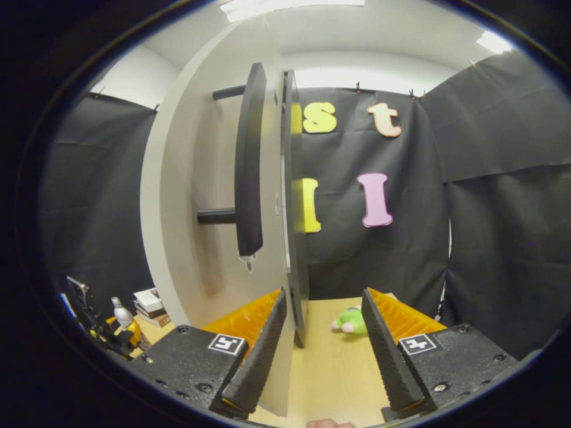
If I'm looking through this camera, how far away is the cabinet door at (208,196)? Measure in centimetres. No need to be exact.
The depth of the cabinet door at (208,196) is 13 centimetres.
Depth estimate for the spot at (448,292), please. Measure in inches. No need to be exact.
The distance between the lens and the spot at (448,292) is 28 inches.
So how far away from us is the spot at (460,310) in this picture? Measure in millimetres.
From the viewpoint of this photo, the spot at (460,310) is 579 millimetres away.
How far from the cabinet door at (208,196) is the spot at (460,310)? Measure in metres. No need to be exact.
The cabinet door at (208,196) lies at a distance from the spot at (460,310) of about 1.27 metres.
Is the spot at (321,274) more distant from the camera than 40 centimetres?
Yes.
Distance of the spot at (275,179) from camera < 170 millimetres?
No.
